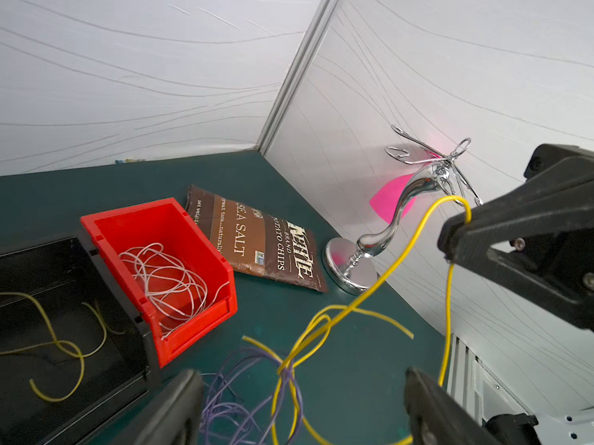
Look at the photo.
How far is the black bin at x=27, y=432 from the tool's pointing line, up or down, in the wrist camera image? Down: 0.165 meters.
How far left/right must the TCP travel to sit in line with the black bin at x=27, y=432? Left: 0.241 meters.
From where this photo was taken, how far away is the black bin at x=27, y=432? Approximately 0.236 meters.
